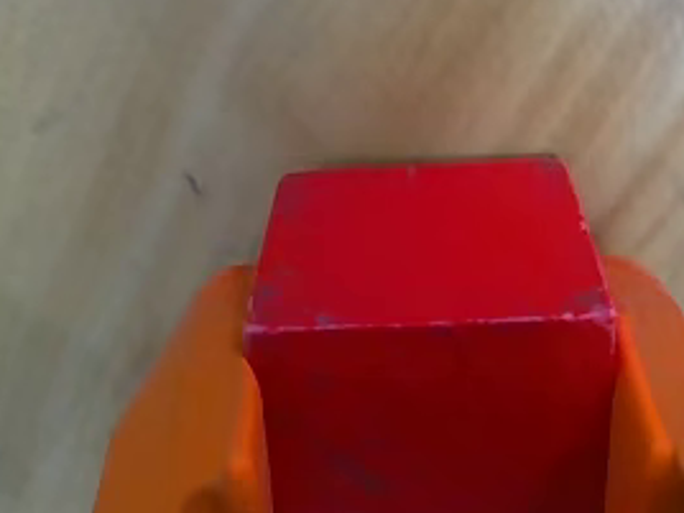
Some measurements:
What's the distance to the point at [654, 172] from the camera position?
14.0 centimetres
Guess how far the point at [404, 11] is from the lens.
13.4 centimetres
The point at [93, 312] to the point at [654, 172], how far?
9.1 centimetres
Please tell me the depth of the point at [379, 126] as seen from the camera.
14.2 centimetres
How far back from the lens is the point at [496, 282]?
11.9 centimetres
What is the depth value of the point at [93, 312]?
16.6 centimetres
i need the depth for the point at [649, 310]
12.6 centimetres
